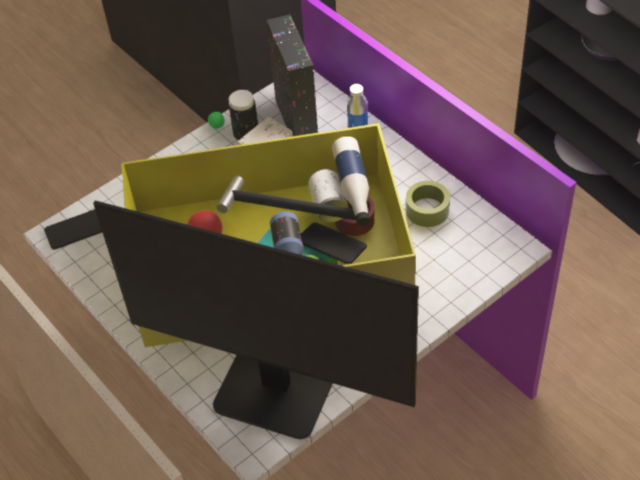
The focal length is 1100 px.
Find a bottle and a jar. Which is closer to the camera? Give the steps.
Bottle: at (352, 177), depth ~ 245.1 cm
Jar: at (242, 113), depth ~ 270.6 cm
Comparison: 245.1 < 270.6
Answer: bottle
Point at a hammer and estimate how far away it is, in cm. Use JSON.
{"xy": [278, 202], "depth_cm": 248.7}
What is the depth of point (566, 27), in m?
3.34
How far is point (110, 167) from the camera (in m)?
3.67
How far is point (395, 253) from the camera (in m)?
2.53
